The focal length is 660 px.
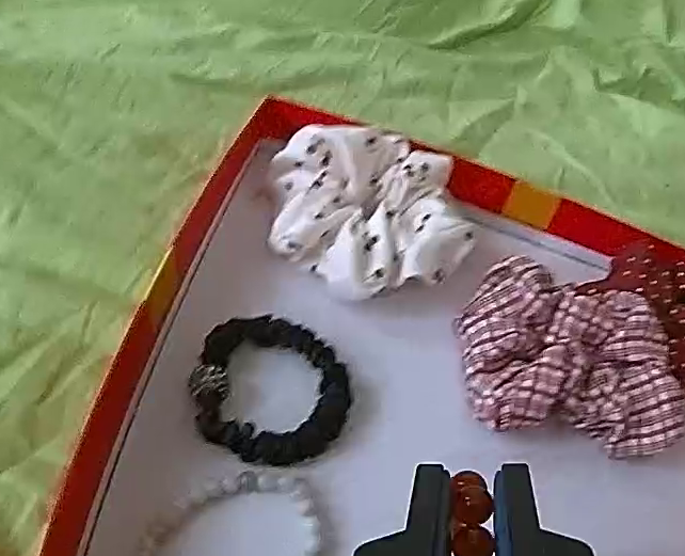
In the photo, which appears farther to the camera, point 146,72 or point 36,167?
point 146,72

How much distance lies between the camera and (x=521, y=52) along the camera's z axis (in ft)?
1.63

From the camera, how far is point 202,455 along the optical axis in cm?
19.5

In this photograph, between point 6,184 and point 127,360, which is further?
point 6,184

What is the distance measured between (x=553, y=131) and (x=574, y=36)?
0.444ft

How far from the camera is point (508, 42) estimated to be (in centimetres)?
49.7

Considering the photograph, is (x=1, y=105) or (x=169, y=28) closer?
(x=1, y=105)

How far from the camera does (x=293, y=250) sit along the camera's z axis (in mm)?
250

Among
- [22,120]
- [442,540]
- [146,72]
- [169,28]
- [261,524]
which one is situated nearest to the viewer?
[442,540]

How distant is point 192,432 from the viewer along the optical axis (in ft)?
0.66

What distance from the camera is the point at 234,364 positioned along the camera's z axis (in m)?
0.22

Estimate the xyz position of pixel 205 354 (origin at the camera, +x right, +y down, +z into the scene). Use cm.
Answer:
(-4.6, 2.5, 21.5)

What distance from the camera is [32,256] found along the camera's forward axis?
0.769 ft

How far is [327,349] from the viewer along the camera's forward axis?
0.750 ft

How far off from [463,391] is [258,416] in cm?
7.8

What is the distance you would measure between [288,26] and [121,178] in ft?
0.64

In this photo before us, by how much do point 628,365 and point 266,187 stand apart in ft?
0.55

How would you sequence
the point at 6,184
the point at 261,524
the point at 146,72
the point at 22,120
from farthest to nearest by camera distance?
the point at 146,72, the point at 22,120, the point at 6,184, the point at 261,524

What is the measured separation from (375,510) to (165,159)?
0.18m

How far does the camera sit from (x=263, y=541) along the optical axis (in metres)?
0.18

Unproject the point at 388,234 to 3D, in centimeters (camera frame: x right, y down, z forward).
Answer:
(1.8, -1.7, 25.1)

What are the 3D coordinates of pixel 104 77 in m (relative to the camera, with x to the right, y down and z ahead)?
(-0.126, -0.103, 0.314)

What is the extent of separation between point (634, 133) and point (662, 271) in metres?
0.22
